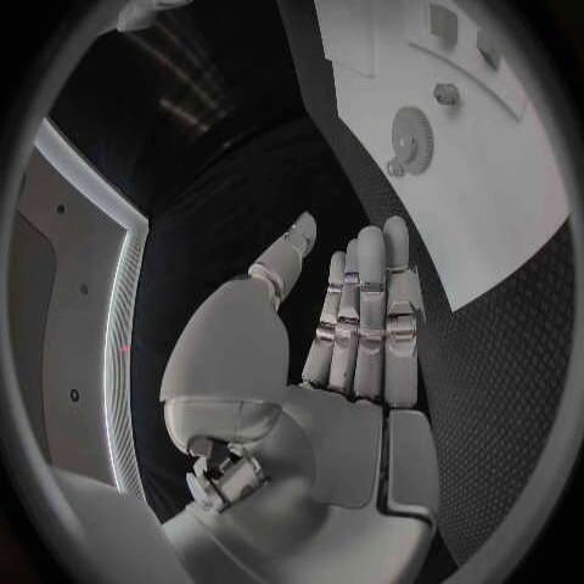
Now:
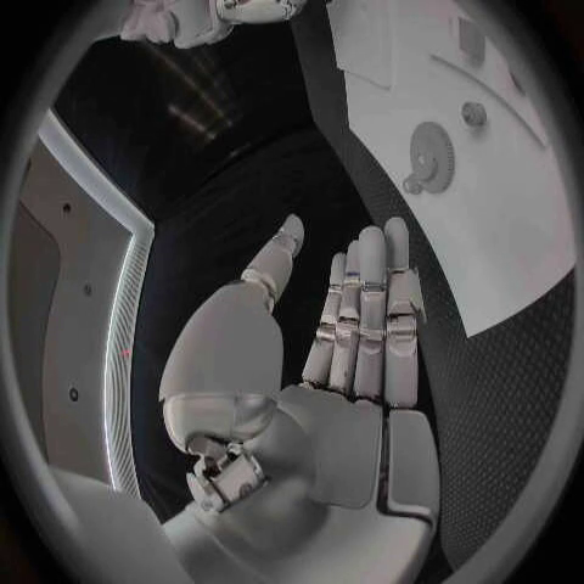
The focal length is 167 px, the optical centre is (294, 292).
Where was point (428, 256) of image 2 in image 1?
[414, 235]
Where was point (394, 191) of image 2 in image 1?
[381, 175]
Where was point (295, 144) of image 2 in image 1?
[287, 134]
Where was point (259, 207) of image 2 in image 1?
[253, 198]
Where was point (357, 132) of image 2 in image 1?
[345, 120]
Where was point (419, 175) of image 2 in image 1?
[400, 157]
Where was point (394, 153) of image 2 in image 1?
[379, 139]
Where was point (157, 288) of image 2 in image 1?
[153, 284]
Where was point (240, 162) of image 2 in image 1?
[233, 154]
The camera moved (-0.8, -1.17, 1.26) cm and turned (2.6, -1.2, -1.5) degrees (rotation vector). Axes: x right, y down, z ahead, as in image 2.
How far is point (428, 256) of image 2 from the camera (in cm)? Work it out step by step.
In image 1: (414, 235)
Lens distortion: too large to triangulate
Depth by eye ≈ 18.2 cm
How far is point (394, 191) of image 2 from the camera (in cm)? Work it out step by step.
In image 1: (381, 175)
Lens distortion: too large to triangulate
Depth by eye ≈ 21.8 cm
